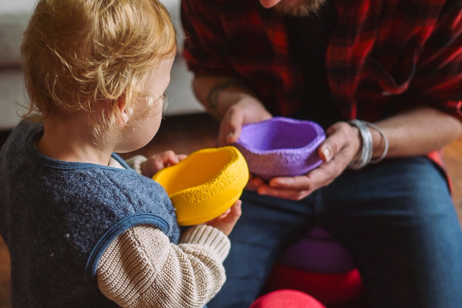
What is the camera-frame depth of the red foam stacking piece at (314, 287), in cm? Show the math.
Edge pixels: (265, 283), (363, 289)
Physical size across the view: about 20.2 cm
Size in the image = sqrt((363 - 265)^2 + (289 - 283)^2) = 98 px
Focal length: about 650 px
Depth = focal length * physical size / size in the image = 650 * 20.2 / 98 = 134.0 cm
